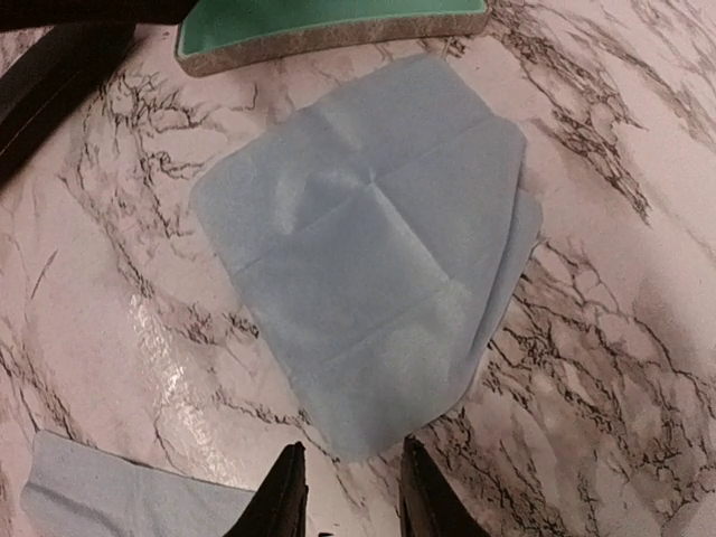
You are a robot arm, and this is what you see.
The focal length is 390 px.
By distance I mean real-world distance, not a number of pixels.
[request] Please determine how far apart point (244, 122) and point (583, 219) are. Use a full sentence.
[reply] The estimated distance from point (583, 219) to point (244, 122) is 0.156 m.
[request] How far is point (225, 131) located from point (308, 256)? Use a full sentence.
[reply] distance from point (225, 131) to point (308, 256) is roughly 0.073 m
[request] From this vantage point, how far off is point (583, 219)? Use a full sentence.
[reply] The estimated depth of point (583, 219) from the camera is 0.145 m.
[request] Point (308, 256): more than 0.2 m from the lens or not?
[reply] nope
